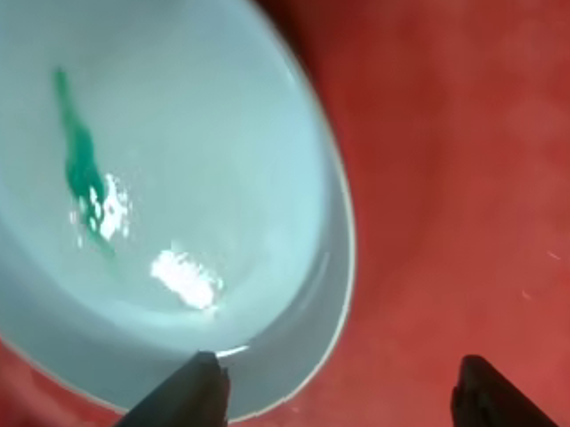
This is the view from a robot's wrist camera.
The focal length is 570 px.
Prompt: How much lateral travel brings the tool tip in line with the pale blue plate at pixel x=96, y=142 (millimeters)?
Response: left: 83

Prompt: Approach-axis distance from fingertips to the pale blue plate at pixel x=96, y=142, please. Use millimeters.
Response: 111

